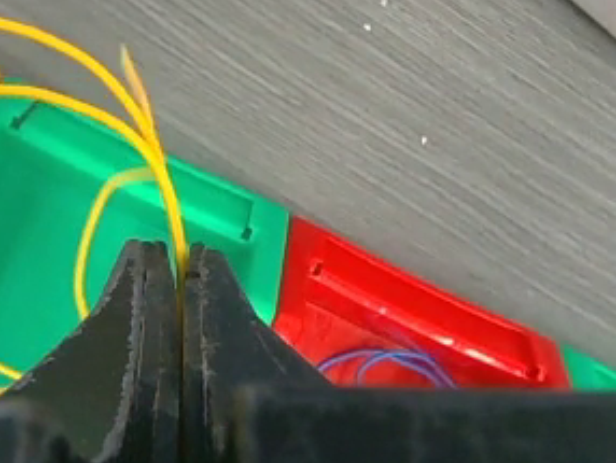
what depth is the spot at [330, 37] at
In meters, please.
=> 0.365 meters, roughly.
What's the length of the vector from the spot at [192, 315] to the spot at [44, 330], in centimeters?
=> roughly 23.2 centimeters
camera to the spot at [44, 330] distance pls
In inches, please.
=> 12.8 inches from the camera.
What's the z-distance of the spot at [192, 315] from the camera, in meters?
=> The spot at [192, 315] sits about 0.112 meters away.
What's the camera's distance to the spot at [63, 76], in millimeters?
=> Approximately 334 millimeters.
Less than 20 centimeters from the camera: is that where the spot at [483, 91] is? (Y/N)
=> N
